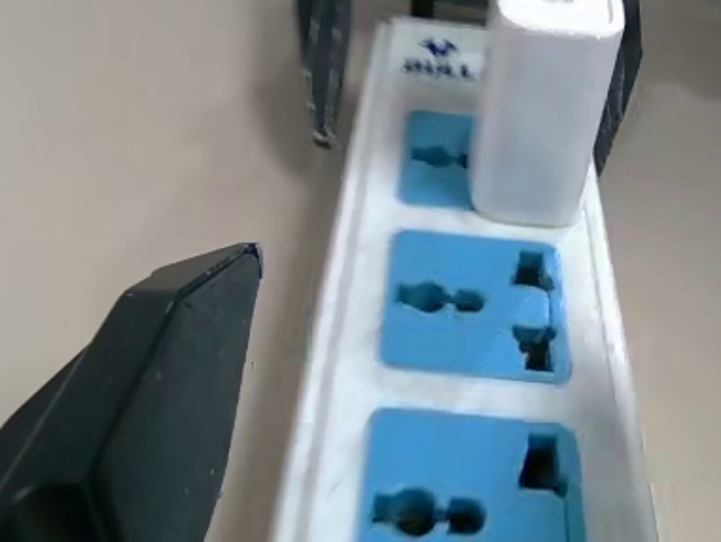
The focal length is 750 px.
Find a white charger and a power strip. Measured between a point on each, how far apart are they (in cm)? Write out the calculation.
White charger: pixel (557, 21), depth ≈ 12.9 cm
Power strip: pixel (464, 505), depth ≈ 11.0 cm
Offset in the image plane ≈ 7.8 cm
Depth offset = 12.9 - 11.0 = 1.9 cm
Total distance = √(offset in the image plane² + depth offset²) = √(7.8² + 1.9²) = 8.0 cm
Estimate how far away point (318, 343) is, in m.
0.130
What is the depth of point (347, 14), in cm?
21.4
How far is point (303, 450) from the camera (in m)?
0.115
